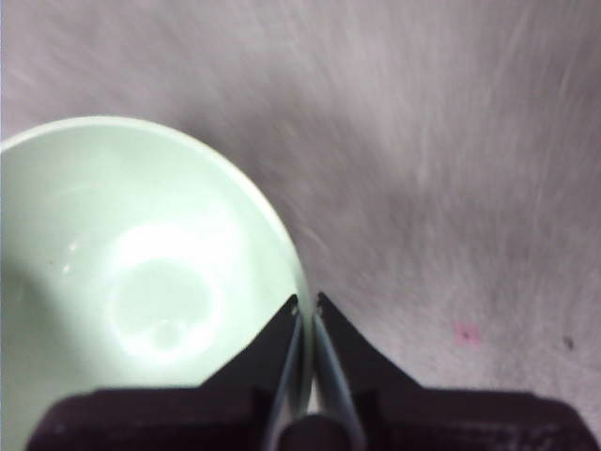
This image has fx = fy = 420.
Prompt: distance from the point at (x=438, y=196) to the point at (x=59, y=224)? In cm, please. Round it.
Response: 15 centimetres

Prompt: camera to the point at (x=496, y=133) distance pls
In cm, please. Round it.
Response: 19 centimetres

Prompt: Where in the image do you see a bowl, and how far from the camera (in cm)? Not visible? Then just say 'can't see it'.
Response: (x=142, y=283), 18 centimetres

